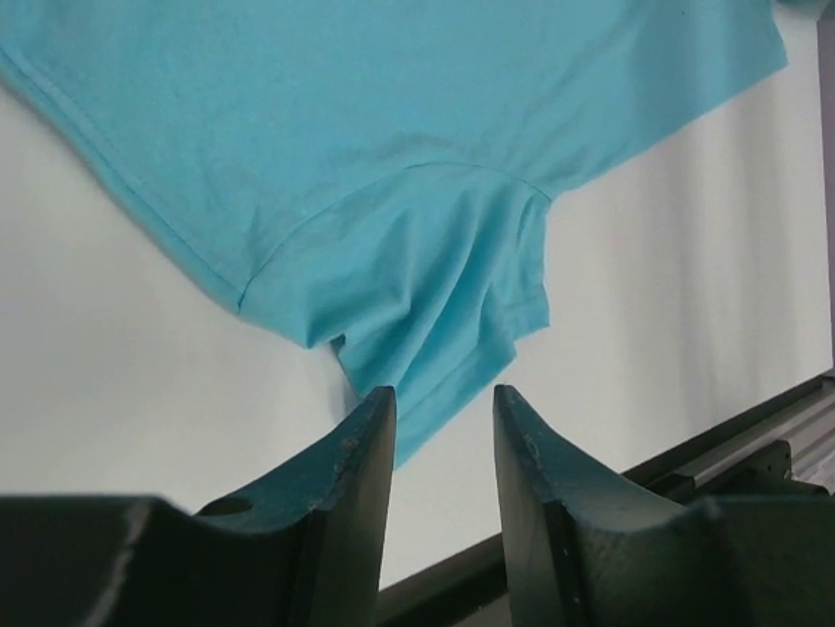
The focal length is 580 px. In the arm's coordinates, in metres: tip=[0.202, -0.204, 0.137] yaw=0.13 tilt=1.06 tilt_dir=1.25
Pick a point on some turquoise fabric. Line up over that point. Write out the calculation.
Turquoise fabric: pixel (347, 152)
Where the gripper would land: (264, 368)
Error right in the image ≈ 0.039 m
Error up in the image ≈ 0.101 m
Image right, in the arm's axes = (cos(yaw), sin(yaw)) = (cos(0.13), sin(0.13)) = (0.992, 0.130)
Image up, in the arm's axes = (-sin(yaw), cos(yaw)) = (-0.130, 0.992)
Move = error right · image right + error up · image up = 0.039 · (0.992, 0.130) + 0.101 · (-0.130, 0.992) = (0.026, 0.105) m
Target = tip + move = (0.202, -0.204) + (0.026, 0.105) = (0.228, -0.099) m
Distance to move = √(0.026² + 0.105²) = 0.108 m
Lined up already (within 0.02 m)? 0.108 ≥ 0.02, so no
